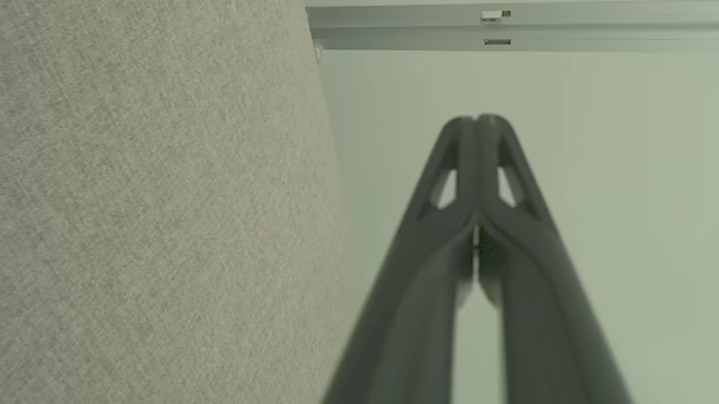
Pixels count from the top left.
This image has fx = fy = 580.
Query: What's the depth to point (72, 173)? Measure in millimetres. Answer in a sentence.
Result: That's 204mm.
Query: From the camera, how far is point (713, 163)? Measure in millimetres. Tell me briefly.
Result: 669mm or so.
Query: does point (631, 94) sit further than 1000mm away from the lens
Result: No
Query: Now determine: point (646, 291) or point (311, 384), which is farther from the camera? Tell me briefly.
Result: Point (646, 291), by depth.
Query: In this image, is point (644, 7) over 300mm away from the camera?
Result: Yes
